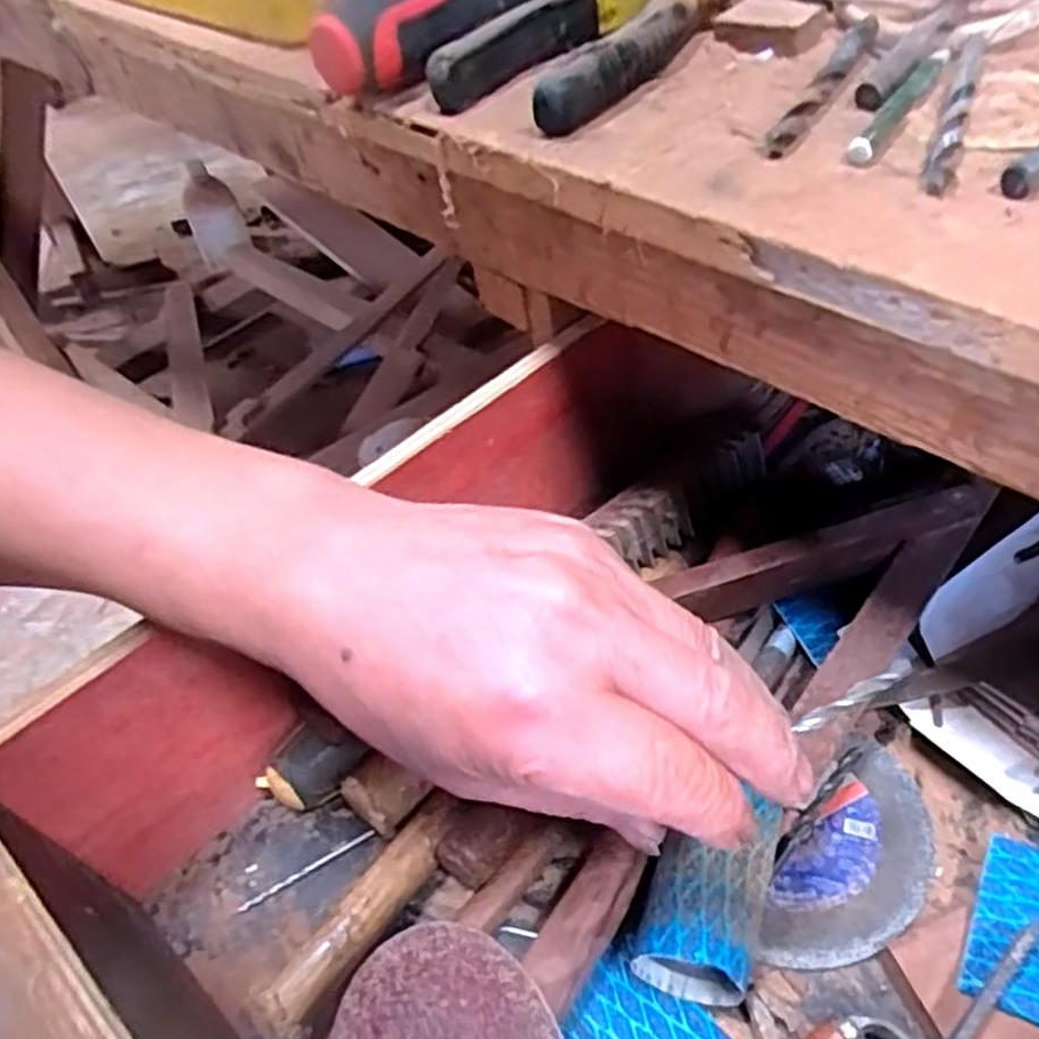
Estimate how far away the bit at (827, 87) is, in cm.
28.4
